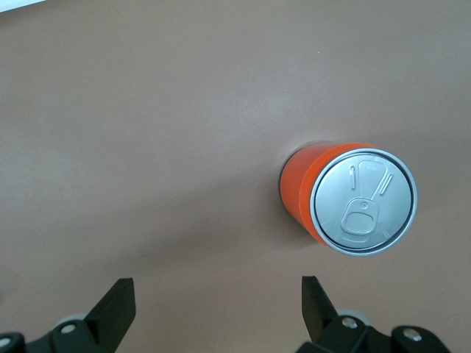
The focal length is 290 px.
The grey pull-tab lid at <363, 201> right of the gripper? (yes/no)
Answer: Yes
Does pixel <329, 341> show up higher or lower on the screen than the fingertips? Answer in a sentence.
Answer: In the picture, pixel <329, 341> appears lower than the fingertips.
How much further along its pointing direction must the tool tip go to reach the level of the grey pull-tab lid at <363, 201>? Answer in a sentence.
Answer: For the fingertips to be even with the grey pull-tab lid at <363, 201>, the arm must advance 26.2cm.
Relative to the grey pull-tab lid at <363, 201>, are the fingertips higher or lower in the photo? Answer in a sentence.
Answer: The fingertips are lower in the photo.
